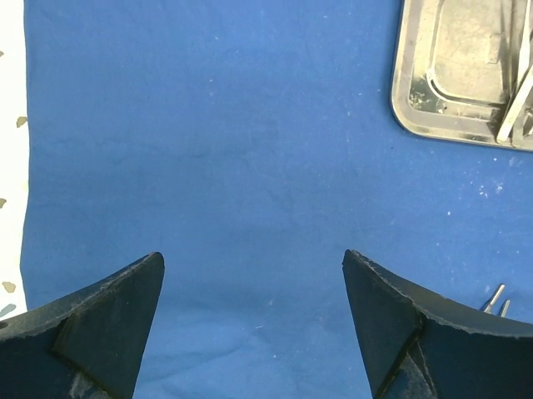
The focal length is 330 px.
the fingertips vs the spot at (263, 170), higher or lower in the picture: Lower.
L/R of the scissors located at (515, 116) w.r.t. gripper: Right.
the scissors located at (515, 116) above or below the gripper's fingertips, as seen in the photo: Above.
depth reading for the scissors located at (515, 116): 0.286 m.
